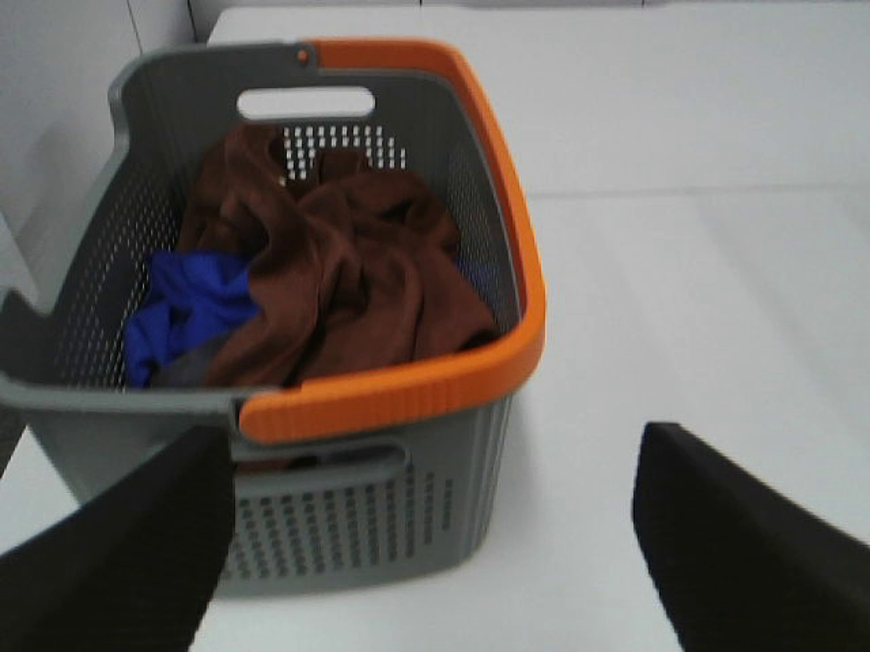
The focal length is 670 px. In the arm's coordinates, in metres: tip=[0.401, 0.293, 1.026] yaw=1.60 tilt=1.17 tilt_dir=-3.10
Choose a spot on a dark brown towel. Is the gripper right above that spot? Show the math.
Dark brown towel: at (347, 279)
Where the gripper would land: below the picture
Error right in the picture: about -0.056 m
Error up in the picture: about 0.267 m
Picture right, in the arm's axes = (cos(yaw), sin(yaw)) = (cos(1.60), sin(1.60)) = (-0.029, 1.000)
Picture up, in the arm's axes = (-sin(yaw), cos(yaw)) = (-1.000, -0.029)
Move = error right * picture right + error up * picture up = -0.056 * (-0.029, 1.000) + 0.267 * (-1.000, -0.029) = (-0.265, -0.064) m
Goal = tip + move = (0.401, 0.293) + (-0.265, -0.064) = (0.136, 0.229) m
Distance to move = sqrt((-0.265)^2 + (-0.064)^2) = 0.273 m
Lined up (within 0.02 m)? 0.273 >= 0.02, so no
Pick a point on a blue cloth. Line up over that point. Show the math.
Blue cloth: at (184, 313)
Where the gripper would land: below the picture
Error right in the picture: about -0.172 m
Error up in the picture: about 0.267 m
Picture right, in the arm's axes = (cos(yaw), sin(yaw)) = (cos(1.60), sin(1.60)) = (-0.029, 1.000)
Picture up, in the arm's axes = (-sin(yaw), cos(yaw)) = (-1.000, -0.029)
Move = error right * picture right + error up * picture up = -0.172 * (-0.029, 1.000) + 0.267 * (-1.000, -0.029) = (-0.262, -0.180) m
Goal = tip + move = (0.401, 0.293) + (-0.262, -0.180) = (0.139, 0.113) m
Distance to move = sqrt((-0.262)^2 + (-0.180)^2) = 0.318 m
Already lined up (within 0.02 m)? 0.318 >= 0.02, so no
